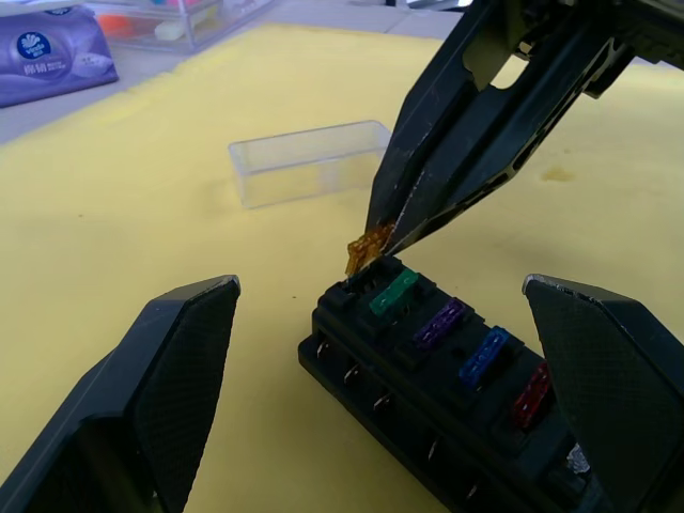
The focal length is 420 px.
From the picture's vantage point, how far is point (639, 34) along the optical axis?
0.096 metres

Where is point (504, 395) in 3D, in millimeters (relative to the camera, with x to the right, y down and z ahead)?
(44, 38, 111)

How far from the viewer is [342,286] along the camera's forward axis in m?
0.137

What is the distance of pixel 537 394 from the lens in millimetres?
106

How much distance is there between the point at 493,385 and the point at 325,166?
0.154 metres

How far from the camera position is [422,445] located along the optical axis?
11.9cm

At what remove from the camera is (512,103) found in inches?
4.03

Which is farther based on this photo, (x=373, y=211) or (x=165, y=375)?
(x=373, y=211)

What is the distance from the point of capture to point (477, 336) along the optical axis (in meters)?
0.125

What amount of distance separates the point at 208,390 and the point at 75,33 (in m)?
0.410

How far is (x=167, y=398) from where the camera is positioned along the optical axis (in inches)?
2.54

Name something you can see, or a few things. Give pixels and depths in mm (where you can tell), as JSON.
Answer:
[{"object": "orange fuse", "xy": [368, 252], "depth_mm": 124}, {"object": "clear cover", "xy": [309, 162]}, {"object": "blue fuse", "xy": [484, 356], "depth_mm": 114}, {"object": "red fuse", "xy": [531, 393], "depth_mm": 107}, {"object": "green fuse", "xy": [395, 294], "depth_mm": 128}, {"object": "fuse box", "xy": [428, 385], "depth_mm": 115}]

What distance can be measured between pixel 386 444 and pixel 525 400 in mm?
42

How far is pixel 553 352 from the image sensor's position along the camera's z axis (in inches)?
3.55

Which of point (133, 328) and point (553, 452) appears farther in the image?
point (553, 452)

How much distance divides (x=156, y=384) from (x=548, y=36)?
0.123 metres

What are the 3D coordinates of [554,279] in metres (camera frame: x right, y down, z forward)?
(0.049, 0.006, 0.096)

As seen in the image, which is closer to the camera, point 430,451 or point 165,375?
point 165,375
